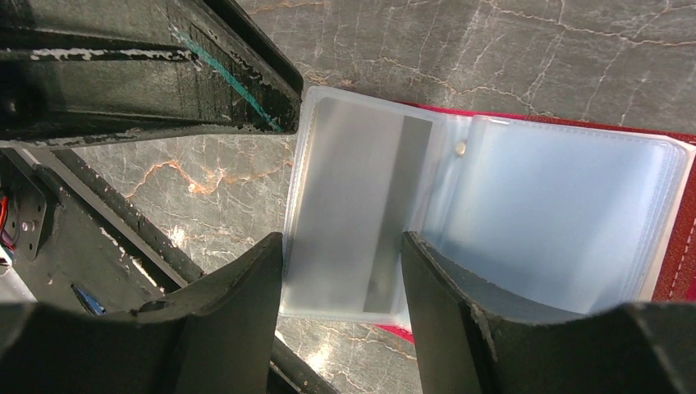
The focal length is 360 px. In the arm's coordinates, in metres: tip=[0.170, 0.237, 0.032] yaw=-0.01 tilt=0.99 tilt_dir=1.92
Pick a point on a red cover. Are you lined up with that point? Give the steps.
Red cover: pixel (675, 287)
Going straight down, the gripper lands at: (343, 238)
Gap right in the picture ≈ 0.110 m
Gap up in the picture ≈ -0.012 m
Picture right, in the arm's axes = (cos(yaw), sin(yaw)) = (cos(-0.01), sin(-0.01)) = (1.000, -0.010)
Picture up, in the arm's axes = (-sin(yaw), cos(yaw)) = (0.010, 1.000)
Move = gap right * picture right + gap up * picture up = 0.110 * (1.000, -0.010) + (-0.012) * (0.010, 1.000) = (0.110, -0.013) m
New position = tip + move = (0.170, 0.237) + (0.110, -0.013) = (0.280, 0.224) m
Distance to move = sqrt(0.110^2 + (-0.013)^2) = 0.111 m
Lined up (within 0.02 m)? 0.111 >= 0.02, so no
